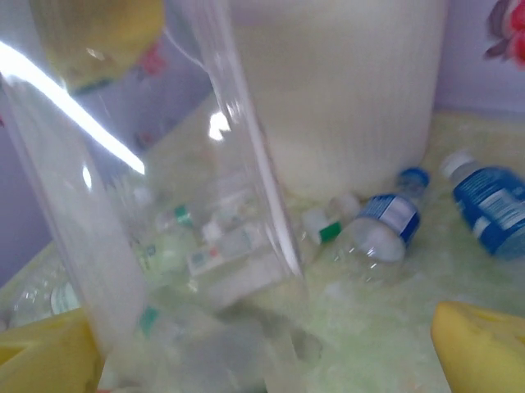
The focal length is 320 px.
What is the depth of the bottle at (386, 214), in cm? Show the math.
Real size ≈ 5.2 cm
Opposite edges: (369, 201), (413, 233)
Apparent size = √((413 − 369)² + (233 − 201)²) = 54 px
Distance = focal length × real size ÷ apparent size = 320 × 5.2 ÷ 54 = 30.8 cm
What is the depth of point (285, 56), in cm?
24.8
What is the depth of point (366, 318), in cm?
31.1
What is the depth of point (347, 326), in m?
0.31
